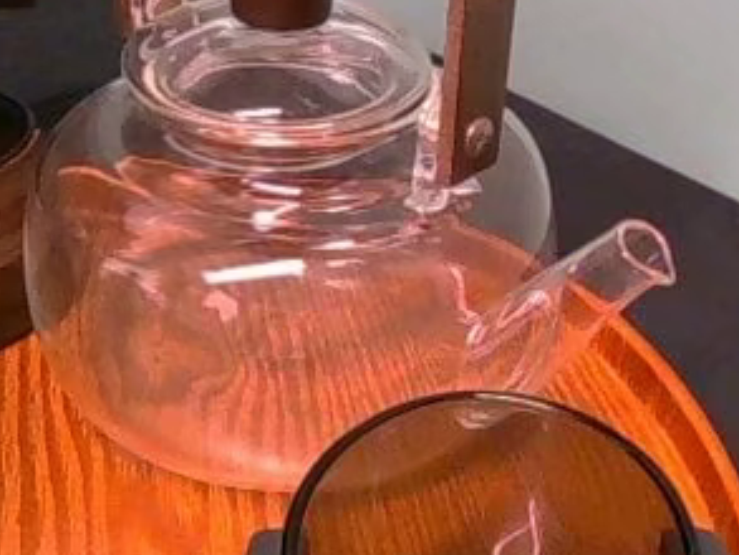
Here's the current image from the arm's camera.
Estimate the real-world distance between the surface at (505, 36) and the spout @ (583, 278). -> About 0.054m
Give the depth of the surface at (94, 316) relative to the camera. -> About 0.240m
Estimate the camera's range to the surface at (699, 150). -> About 0.411m
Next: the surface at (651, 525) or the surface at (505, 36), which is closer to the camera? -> The surface at (651, 525)
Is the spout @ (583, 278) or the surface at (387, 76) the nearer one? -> The spout @ (583, 278)
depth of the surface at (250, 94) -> About 0.235m
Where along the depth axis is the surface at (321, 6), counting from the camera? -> About 0.238m
